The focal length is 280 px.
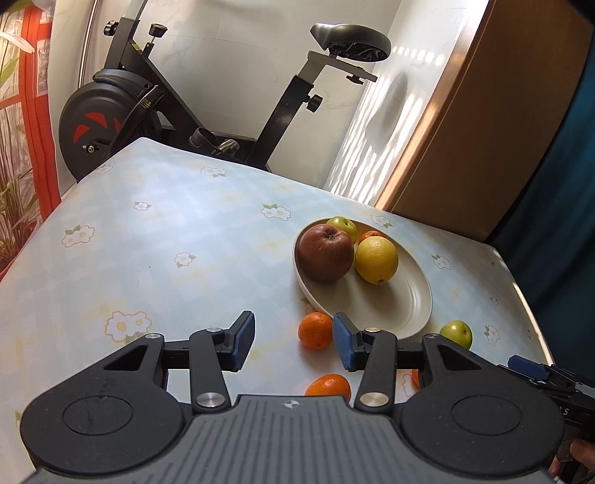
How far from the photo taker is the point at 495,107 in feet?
1.26

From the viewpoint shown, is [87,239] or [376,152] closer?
[87,239]

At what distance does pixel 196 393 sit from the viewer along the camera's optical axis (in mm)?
62

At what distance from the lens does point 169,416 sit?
1.99 inches

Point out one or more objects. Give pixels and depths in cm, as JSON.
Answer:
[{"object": "mandarin", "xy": [315, 330], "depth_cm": 25.0}]

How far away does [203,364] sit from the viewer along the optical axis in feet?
0.25

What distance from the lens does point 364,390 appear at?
64 millimetres

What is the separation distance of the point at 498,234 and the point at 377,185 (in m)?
0.37

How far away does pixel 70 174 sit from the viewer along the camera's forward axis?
0.93m

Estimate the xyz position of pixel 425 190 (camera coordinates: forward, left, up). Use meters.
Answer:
(0.533, -0.273, 0.129)

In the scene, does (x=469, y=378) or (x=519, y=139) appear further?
(x=519, y=139)

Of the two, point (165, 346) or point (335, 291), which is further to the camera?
point (335, 291)

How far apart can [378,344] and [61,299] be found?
0.952 feet

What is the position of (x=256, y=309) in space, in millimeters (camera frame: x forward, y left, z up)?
(282, 41, -60)

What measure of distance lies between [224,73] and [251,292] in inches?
37.84

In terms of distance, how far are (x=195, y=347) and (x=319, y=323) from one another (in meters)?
0.18

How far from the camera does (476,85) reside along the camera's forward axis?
0.36 metres

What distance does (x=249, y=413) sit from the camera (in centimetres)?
5.5
